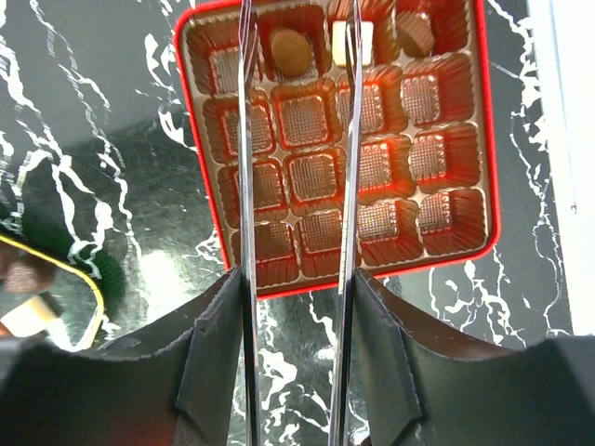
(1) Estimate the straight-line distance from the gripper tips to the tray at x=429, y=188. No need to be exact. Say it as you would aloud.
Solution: Fourteen centimetres.
